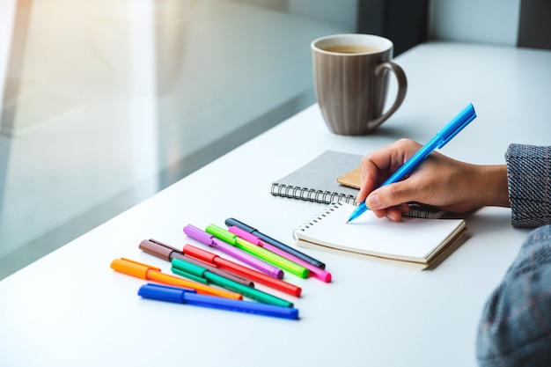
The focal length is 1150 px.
how long is the thing, the blank notebook page
Measure in centimeters. Tell me briefly.
Answer:
14.1 centimeters end to end.
Range to the green marker near [224, 282]? Measure in centimeters. Tell me briefly.
Answer:
Maybe 95.1 centimeters.
Next, the distance between the blue pen near [214, 301] and the green marker near [224, 282]. Measure in centimeters. Tell me briefly.
Answer:
Looks like 2.6 centimeters.
What's the real length of the blue pen near [214, 301], longest dimension? Measure in centimeters. Tell me briefly.
Answer:
Looks like 13.0 centimeters.
What's the minimum gripper opening that fits around the turquoise marker near [425, 151]? Measure in centimeters. Tell me briefly.
Answer:
roughly 0.9 centimeters
Tell me the distance from the viewpoint to the turquoise marker near [425, 151]. Measure in centimeters. Tell me briefly.
Answer:
Around 105.6 centimeters.
What depth would a depth sensor at the camera report for the blue pen near [214, 301]? Measure in centimeters. Answer in a sentence.
Answer:
That's 93.0 centimeters.
